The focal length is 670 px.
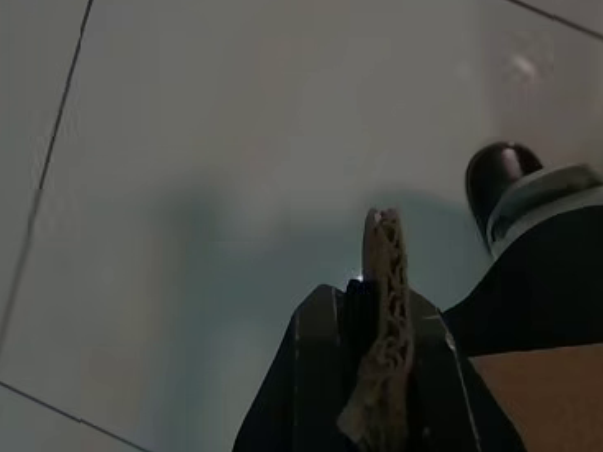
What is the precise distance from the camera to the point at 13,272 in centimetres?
78.7

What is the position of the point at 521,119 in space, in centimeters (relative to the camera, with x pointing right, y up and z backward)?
(20.1, 9.8, -60.9)

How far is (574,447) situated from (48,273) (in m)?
0.753

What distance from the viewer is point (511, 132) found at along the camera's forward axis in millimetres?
615

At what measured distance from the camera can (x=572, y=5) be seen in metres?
0.571

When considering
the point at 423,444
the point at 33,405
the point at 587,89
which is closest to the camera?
the point at 423,444

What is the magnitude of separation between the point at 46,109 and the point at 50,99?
0.012m

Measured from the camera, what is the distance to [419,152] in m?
0.634

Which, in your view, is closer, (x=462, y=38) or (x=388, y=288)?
(x=388, y=288)

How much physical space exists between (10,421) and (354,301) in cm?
87.8

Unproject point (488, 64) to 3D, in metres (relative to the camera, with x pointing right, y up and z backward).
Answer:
(0.168, 0.145, -0.598)

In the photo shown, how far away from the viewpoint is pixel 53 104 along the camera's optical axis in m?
0.706

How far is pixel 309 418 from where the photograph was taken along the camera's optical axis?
2.88 inches

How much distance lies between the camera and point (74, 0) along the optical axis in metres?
0.656

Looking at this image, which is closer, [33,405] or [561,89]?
[561,89]

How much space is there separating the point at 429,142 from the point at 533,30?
0.434 feet

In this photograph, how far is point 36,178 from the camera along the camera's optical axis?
743 mm

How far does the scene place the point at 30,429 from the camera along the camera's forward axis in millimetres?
849

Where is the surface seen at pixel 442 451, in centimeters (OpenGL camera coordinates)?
(1.5, -2.3, -6.9)

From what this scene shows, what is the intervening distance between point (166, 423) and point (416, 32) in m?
0.544

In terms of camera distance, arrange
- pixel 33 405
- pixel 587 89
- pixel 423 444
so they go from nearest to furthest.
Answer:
1. pixel 423 444
2. pixel 587 89
3. pixel 33 405

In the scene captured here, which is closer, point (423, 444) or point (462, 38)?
point (423, 444)

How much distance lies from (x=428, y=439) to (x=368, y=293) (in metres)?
0.025
